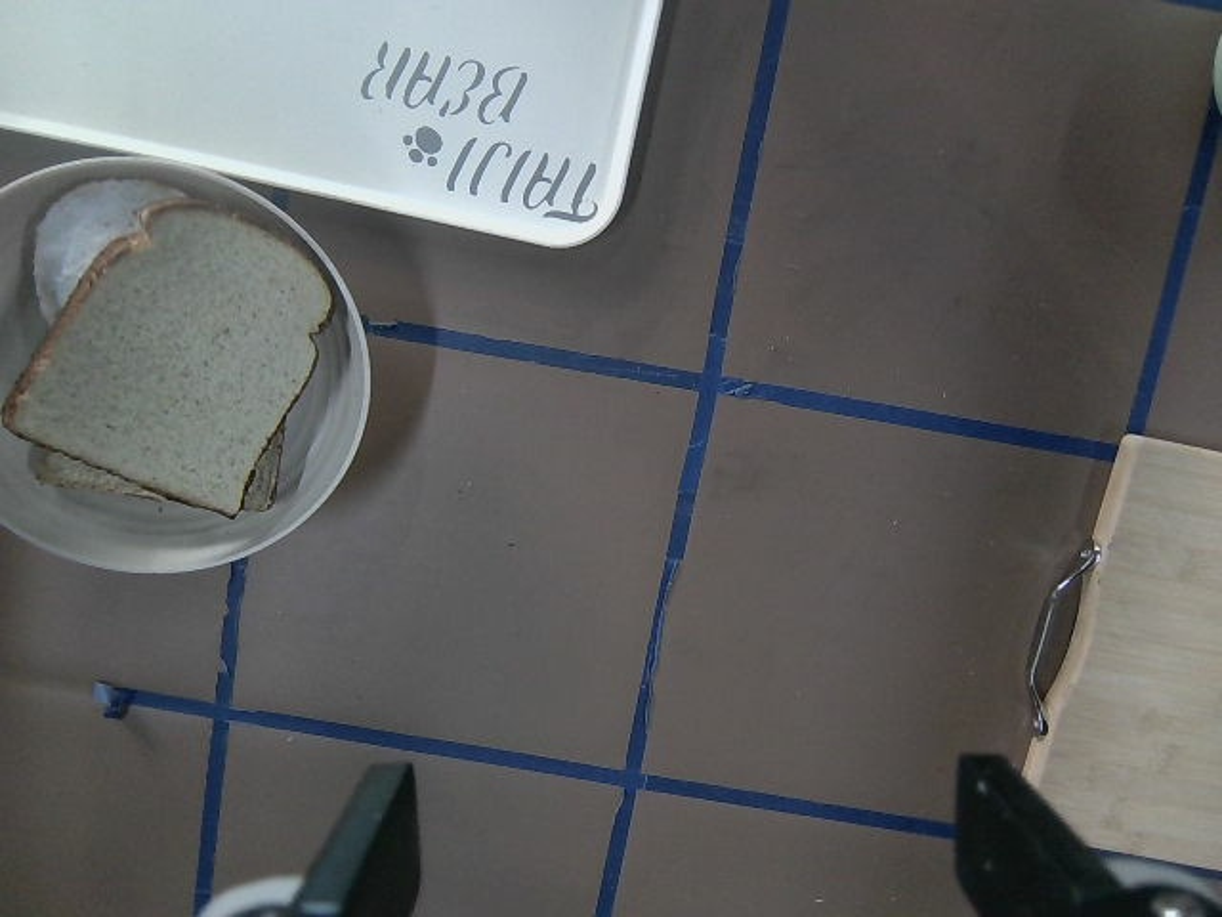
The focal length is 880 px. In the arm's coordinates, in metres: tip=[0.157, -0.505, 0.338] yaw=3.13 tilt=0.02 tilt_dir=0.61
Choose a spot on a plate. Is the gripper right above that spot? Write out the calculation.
Plate: at (100, 530)
Where the gripper would land: (647, 499)
Gap right in the image ≈ -0.293 m
Gap up in the image ≈ -0.006 m
Image right, in the arm's axes = (cos(yaw), sin(yaw)) = (cos(3.13), sin(3.13)) = (-1.000, 0.012)
Image up, in the arm's axes = (-sin(yaw), cos(yaw)) = (-0.012, -1.000)
Move = gap right × image right + gap up × image up = -0.293 × (-1.000, 0.012) + (-0.006) × (-0.012, -1.000) = (0.293, 0.002) m
Target = tip + move = (0.157, -0.505) + (0.293, 0.002) = (0.450, -0.503) m
Length of the move = √(0.293² + 0.002²) = 0.293 m
Lined up (within 0.02 m)? 0.293 ≥ 0.02, so no
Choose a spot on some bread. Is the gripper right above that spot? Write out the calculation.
Bread: at (163, 381)
Where the gripper would land: (647, 499)
Gap right in the image ≈ -0.228 m
Gap up in the image ≈ 0.072 m
Image right, in the arm's axes = (cos(yaw), sin(yaw)) = (cos(3.13), sin(3.13)) = (-1.000, 0.012)
Image up, in the arm's axes = (-sin(yaw), cos(yaw)) = (-0.012, -1.000)
Move = gap right × image right + gap up × image up = -0.228 × (-1.000, 0.012) + 0.072 × (-0.012, -1.000) = (0.227, -0.075) m
Target = tip + move = (0.157, -0.505) + (0.227, -0.075) = (0.384, -0.580) m
Length of the move = √(0.227² + (-0.075)²) = 0.239 m
Lined up (within 0.02 m)? 0.239 ≥ 0.02, so no
